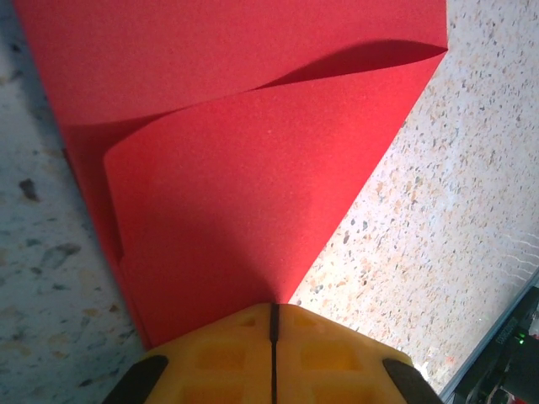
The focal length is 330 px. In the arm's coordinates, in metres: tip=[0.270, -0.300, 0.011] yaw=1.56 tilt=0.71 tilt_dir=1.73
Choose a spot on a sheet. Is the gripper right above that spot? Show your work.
Sheet: pixel (253, 185)
Spot straight below the gripper: (273, 321)
Offset right in the image ~ -0.007 m
Offset up in the image ~ 0.043 m
Image right, in the arm's axes = (cos(yaw), sin(yaw)) = (cos(1.56), sin(1.56)) = (0.011, 1.000)
Image up, in the arm's axes = (-sin(yaw), cos(yaw)) = (-1.000, 0.011)
Move = offset right * image right + offset up * image up = -0.007 * (0.011, 1.000) + 0.043 * (-1.000, 0.011) = (-0.043, -0.007) m
New position = tip + move = (0.270, -0.300) + (-0.043, -0.007) = (0.227, -0.307) m
Distance to move = sqrt((-0.043)**2 + (-0.007)**2) = 0.044 m
Lined up (within 0.02 m)? 0.044 >= 0.02, so no
